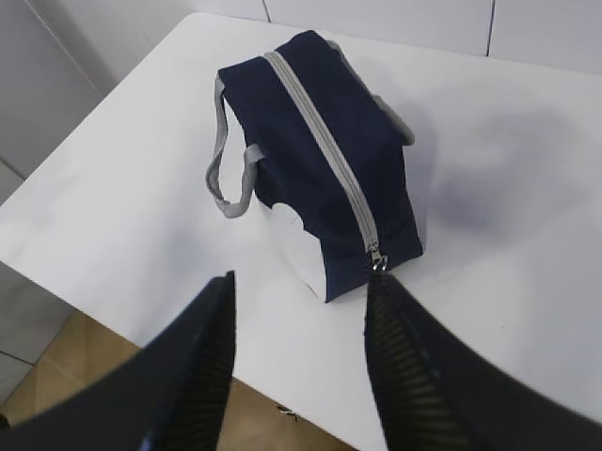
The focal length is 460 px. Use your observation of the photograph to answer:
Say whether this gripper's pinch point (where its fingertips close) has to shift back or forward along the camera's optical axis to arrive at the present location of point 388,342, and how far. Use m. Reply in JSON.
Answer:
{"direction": "back", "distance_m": 0.024}

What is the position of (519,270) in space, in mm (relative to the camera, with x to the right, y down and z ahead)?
(239, 68, 513)

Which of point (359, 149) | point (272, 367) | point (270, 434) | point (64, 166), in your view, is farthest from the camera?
point (270, 434)

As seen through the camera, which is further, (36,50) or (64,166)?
(36,50)

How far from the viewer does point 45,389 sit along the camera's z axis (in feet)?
4.530

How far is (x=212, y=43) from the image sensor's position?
900 mm

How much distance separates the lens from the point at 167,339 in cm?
8.6

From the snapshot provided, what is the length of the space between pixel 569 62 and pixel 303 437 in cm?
100.3

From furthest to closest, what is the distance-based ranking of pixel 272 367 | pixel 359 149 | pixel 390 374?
pixel 272 367 > pixel 359 149 > pixel 390 374

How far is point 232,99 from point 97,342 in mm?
1245

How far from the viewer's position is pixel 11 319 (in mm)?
1338

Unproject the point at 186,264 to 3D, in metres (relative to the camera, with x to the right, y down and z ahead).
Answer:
(-0.153, 0.074, 0.611)

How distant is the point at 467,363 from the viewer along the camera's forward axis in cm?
7.8

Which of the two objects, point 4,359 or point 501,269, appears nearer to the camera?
point 501,269

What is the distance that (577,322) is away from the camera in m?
0.470

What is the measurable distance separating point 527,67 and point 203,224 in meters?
0.522

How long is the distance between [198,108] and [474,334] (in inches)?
22.24

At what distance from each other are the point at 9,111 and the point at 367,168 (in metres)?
1.211

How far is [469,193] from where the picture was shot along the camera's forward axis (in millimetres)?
583

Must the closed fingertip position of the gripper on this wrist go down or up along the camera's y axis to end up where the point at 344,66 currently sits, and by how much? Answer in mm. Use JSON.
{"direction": "up", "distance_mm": 162}

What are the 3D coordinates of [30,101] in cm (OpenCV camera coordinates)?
(-76.0, -30.1, 130.0)

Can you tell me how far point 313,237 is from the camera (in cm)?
44.5

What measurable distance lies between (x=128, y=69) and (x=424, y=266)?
1161mm

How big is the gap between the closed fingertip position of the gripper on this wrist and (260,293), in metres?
0.452

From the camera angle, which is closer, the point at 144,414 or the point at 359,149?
the point at 144,414

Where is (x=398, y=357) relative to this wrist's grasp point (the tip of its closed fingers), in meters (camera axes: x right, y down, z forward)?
(0.020, 0.004, -0.030)

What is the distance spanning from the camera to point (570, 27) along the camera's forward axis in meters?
0.607
